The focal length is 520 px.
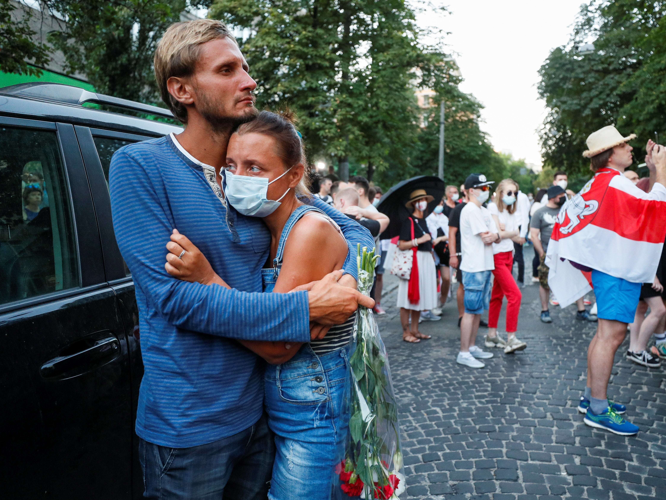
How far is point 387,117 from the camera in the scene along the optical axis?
18.2m

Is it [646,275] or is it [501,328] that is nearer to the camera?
[646,275]

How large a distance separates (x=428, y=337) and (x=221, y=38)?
5.98 meters

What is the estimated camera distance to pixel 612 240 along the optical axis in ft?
13.0

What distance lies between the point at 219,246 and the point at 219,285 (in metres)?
0.15

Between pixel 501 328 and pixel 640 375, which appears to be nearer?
pixel 640 375

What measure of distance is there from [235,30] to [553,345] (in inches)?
632

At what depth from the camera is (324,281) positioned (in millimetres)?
1519

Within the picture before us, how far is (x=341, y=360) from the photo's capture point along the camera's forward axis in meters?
1.68

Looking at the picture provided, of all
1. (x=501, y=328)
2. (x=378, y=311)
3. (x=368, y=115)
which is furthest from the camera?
(x=368, y=115)

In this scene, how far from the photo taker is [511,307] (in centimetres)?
610

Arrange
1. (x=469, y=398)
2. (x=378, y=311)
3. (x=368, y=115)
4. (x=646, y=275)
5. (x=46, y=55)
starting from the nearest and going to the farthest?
1. (x=646, y=275)
2. (x=469, y=398)
3. (x=46, y=55)
4. (x=378, y=311)
5. (x=368, y=115)

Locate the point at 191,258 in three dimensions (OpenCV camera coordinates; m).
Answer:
(-0.37, 0.02, 1.37)

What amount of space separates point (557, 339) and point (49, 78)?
12.1 metres

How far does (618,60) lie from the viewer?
20.0 meters

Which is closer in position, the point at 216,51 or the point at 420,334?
the point at 216,51

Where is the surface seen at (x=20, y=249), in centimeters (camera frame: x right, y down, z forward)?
(-105, 0, 173)

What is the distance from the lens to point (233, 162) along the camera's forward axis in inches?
64.5

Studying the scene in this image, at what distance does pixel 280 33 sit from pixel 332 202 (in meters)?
11.5

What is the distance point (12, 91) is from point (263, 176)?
131 centimetres

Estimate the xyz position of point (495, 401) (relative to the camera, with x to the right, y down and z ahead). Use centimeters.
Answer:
(145, 136, 471)

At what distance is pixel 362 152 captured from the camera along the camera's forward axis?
18.0 meters

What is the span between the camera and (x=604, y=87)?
20142 mm
